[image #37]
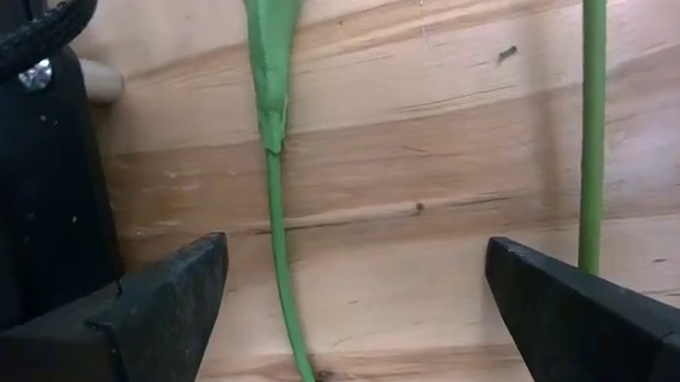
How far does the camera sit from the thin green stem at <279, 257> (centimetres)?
Approximately 12.0 centimeters.

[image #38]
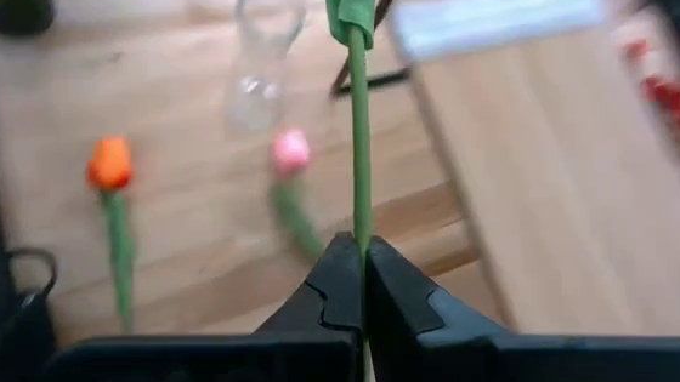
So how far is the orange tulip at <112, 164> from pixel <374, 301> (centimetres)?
Looks like 31.2 centimeters.

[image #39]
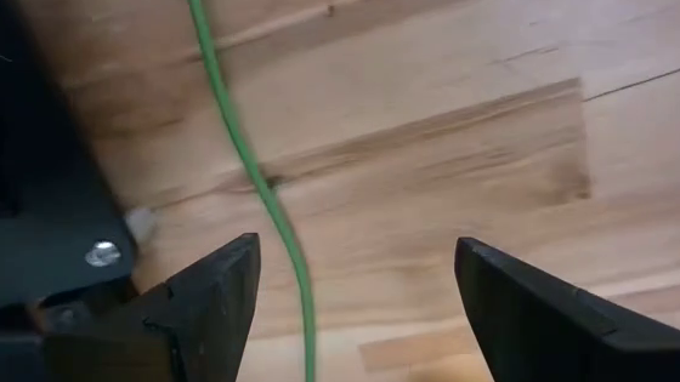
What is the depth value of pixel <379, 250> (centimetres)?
About 15.1 centimeters from the camera.

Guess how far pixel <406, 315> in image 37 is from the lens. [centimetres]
Depth: 11.8 centimeters.

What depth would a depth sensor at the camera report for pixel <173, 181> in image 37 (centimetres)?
Somewhere near 12.6 centimeters.

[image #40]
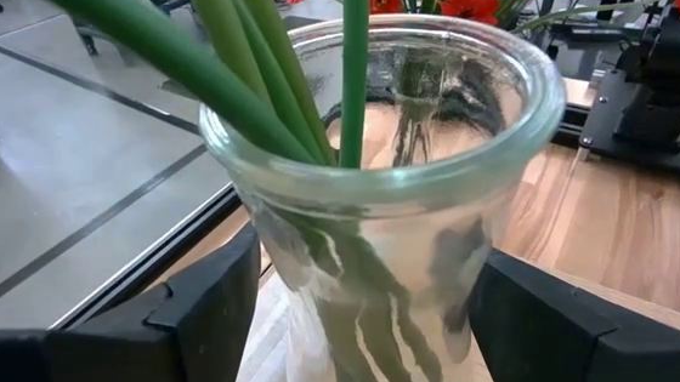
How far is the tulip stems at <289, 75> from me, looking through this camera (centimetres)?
The depth is 7.8 centimeters.

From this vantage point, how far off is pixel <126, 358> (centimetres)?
Pixel <126, 358> sits about 4.7 centimeters away.

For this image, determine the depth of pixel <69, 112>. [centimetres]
Roughly 246.5 centimeters from the viewpoint.

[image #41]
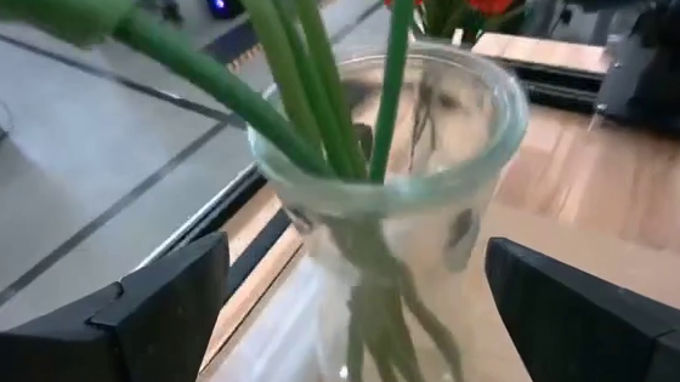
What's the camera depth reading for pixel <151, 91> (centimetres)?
Somewhere near 245.0 centimeters.

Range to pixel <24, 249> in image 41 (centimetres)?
Pixel <24, 249> in image 41 sits about 161.4 centimeters away.

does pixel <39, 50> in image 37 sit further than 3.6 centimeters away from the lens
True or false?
true

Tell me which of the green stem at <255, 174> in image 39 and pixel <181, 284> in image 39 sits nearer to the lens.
I'd say pixel <181, 284> in image 39.

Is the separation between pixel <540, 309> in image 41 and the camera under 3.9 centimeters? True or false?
false

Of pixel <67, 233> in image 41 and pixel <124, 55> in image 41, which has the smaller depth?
Pixel <67, 233> in image 41, by the look of it.

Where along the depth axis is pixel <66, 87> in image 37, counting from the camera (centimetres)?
I'd estimate 10.3 centimeters.

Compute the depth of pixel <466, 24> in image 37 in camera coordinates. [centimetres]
10.4 centimeters.

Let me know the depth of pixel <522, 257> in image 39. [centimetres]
15.0 centimeters or so.

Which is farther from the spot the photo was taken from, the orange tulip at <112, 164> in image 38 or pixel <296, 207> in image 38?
Pixel <296, 207> in image 38 is more distant.

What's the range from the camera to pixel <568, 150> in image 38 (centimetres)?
Roughly 29.4 centimeters.

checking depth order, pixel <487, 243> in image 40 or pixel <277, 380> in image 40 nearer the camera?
I'd say pixel <487, 243> in image 40.

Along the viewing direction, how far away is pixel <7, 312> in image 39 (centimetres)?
Pixel <7, 312> in image 39 sits about 13.8 centimeters away.

